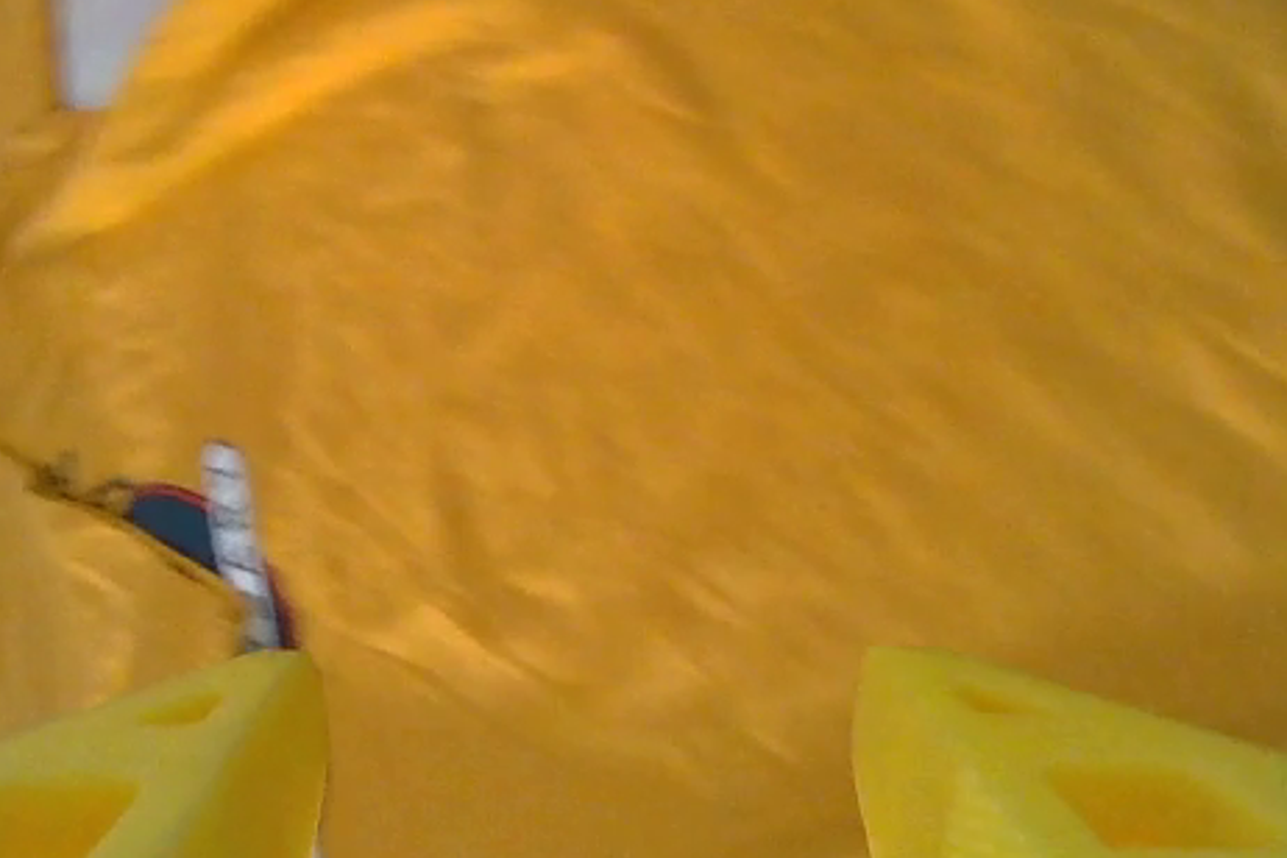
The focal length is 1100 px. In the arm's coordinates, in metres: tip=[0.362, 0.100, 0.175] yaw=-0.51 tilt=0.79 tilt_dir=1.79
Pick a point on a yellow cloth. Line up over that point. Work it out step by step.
Yellow cloth: pixel (798, 165)
Where the gripper would land: (1016, 525)
Gap right in the image ~ -0.044 m
Gap up in the image ~ 0.080 m
Image right, in the arm's axes = (cos(yaw), sin(yaw)) = (cos(-0.51), sin(-0.51)) = (0.873, -0.488)
Image up, in the arm's axes = (-sin(yaw), cos(yaw)) = (0.488, 0.873)
Move = gap right * image right + gap up * image up = -0.044 * (0.873, -0.488) + 0.080 * (0.488, 0.873) = (0.001, 0.091) m
Target = tip + move = (0.362, 0.100) + (0.001, 0.091) = (0.363, 0.191) m
Length of the move = sqrt(0.001**2 + 0.091**2) = 0.091 m
Lined up already (within 0.02 m)? 0.091 >= 0.02, so no
